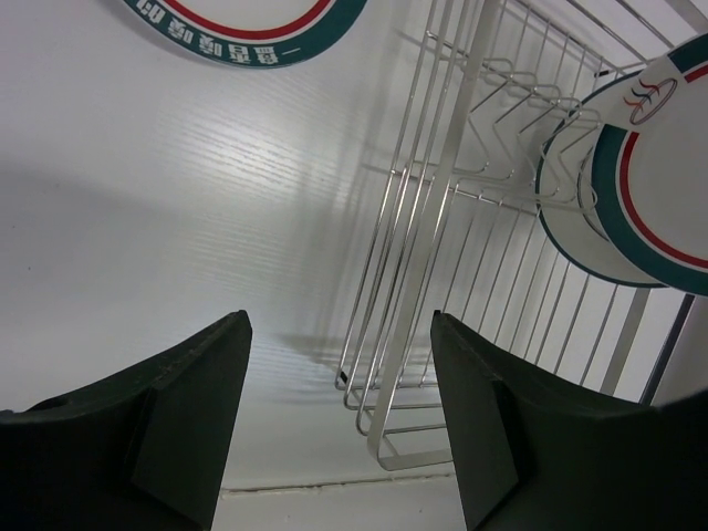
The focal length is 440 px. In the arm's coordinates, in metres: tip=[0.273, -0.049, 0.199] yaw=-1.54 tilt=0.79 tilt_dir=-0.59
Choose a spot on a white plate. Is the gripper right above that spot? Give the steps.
White plate: pixel (576, 232)
Going straight down, the gripper lands at: (210, 235)
Offset right in the image: about 0.329 m
Offset up in the image: about -0.021 m
Image right, in the arm's axes = (cos(yaw), sin(yaw)) = (cos(-1.54), sin(-1.54)) = (0.031, -1.000)
Image up, in the arm's axes = (-sin(yaw), cos(yaw)) = (1.000, 0.031)
Move = offset right * image right + offset up * image up = 0.329 * (0.031, -1.000) + (-0.021) * (1.000, 0.031) = (-0.011, -0.330) m
New position = tip + move = (0.273, -0.049) + (-0.011, -0.330) = (0.262, -0.379) m
Distance to move = sqrt((-0.011)^2 + (-0.330)^2) = 0.330 m
Lined up (within 0.02 m)? 0.330 >= 0.02, so no
